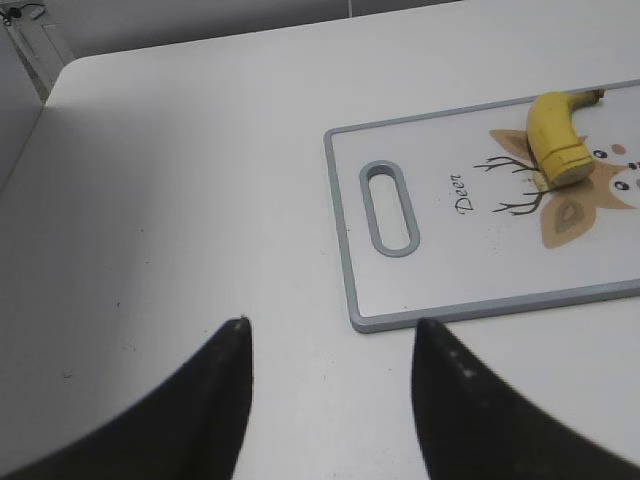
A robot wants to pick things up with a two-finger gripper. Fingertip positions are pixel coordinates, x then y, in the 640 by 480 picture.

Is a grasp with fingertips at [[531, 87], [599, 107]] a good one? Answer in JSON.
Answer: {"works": false, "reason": "off_balance"}

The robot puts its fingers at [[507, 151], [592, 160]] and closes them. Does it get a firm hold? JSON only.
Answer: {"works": true}

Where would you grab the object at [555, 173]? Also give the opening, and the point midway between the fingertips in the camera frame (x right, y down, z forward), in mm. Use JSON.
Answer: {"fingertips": [[502, 129], [585, 139]], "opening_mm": 71, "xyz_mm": [202, -84, 455]}

